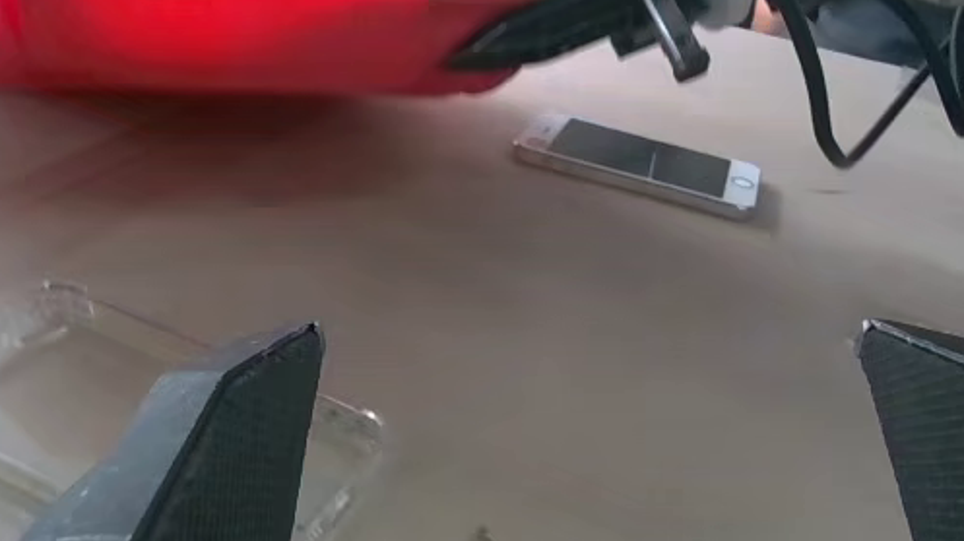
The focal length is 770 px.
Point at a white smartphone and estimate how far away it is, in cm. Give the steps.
Location: (718, 185)
Edge pixels: (520, 134), (757, 195)
Size in pixels = √((757 − 520)² + (195 − 134)²) = 245 px
Real size ≈ 11.7 cm
Depth = focal length × real size ÷ size in pixels = 770 × 11.7 ÷ 245 = 36.8 cm
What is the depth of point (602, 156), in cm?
37.1
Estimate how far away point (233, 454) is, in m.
0.072
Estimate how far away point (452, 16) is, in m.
0.306
